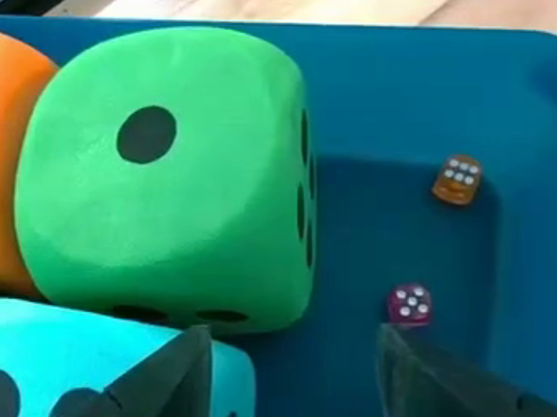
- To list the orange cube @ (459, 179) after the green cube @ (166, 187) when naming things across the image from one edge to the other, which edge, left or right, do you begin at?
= left
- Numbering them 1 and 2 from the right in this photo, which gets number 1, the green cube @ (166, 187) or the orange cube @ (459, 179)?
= the orange cube
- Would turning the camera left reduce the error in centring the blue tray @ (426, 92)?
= no
